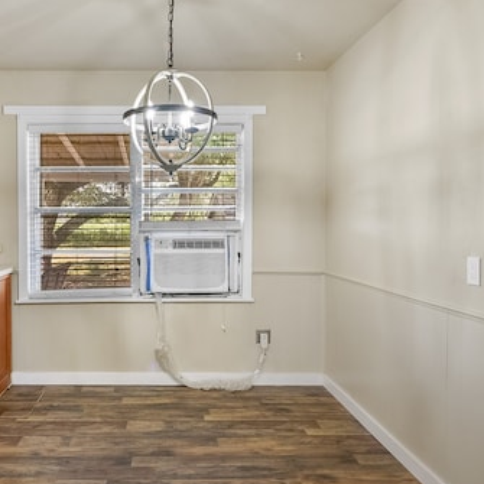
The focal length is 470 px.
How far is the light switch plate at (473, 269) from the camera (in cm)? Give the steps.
Edge pixels: (473, 255), (473, 286)
Real size ≈ 12.8 cm
Apparent size = 286 - 255 = 31 px
Distance = focal length * real size / apparent size = 470 * 12.8 / 31 = 194.1 cm
